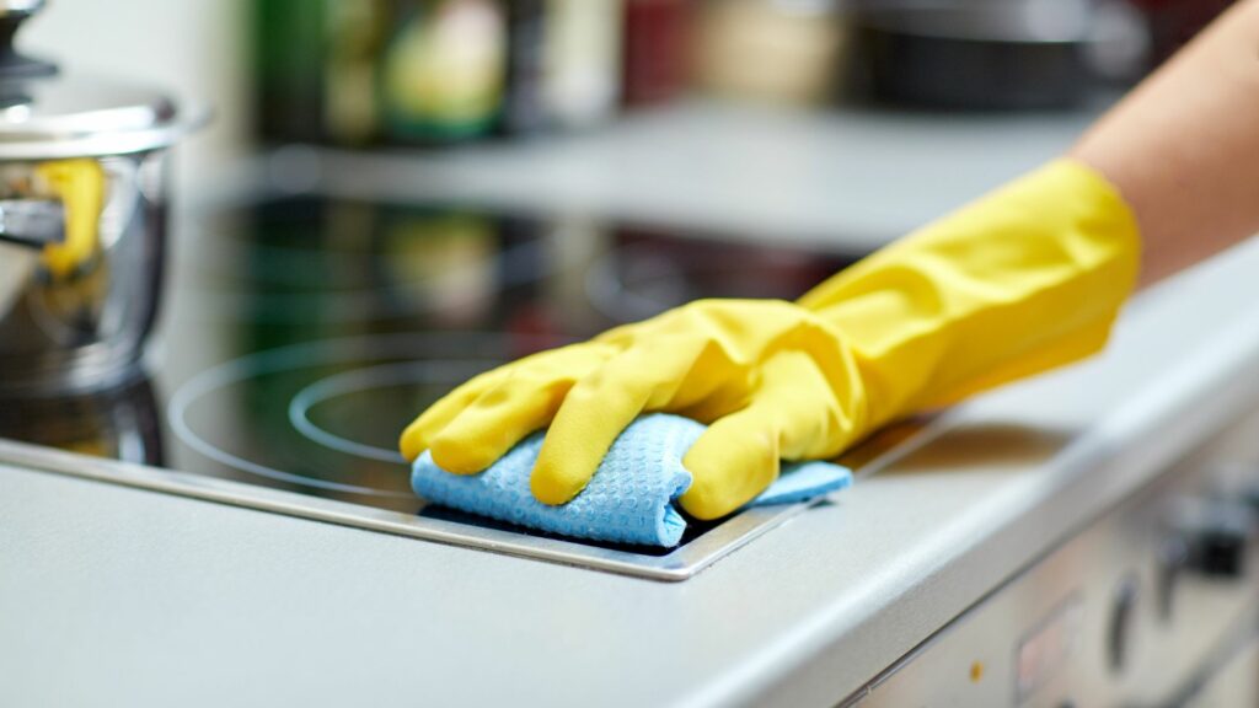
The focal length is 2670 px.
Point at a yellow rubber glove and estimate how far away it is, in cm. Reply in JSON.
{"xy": [815, 347], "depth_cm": 97.7}
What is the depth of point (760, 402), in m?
0.939
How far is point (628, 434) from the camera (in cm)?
90.5
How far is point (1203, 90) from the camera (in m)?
1.022
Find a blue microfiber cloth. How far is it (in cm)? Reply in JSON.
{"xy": [611, 489], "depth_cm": 88.2}
